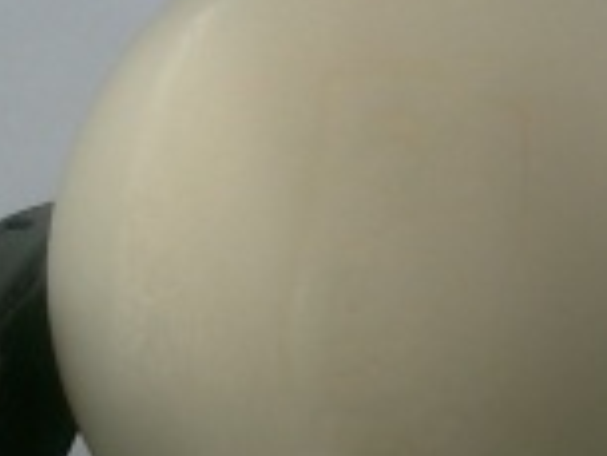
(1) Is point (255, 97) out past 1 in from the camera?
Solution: Yes
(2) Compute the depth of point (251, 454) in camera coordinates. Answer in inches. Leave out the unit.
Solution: 2.4
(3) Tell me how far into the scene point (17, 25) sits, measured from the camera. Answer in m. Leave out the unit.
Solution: 0.192
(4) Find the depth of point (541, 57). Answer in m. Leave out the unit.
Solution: 0.060
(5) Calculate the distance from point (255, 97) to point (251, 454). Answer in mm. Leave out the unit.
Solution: 25
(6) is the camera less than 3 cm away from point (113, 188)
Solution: No
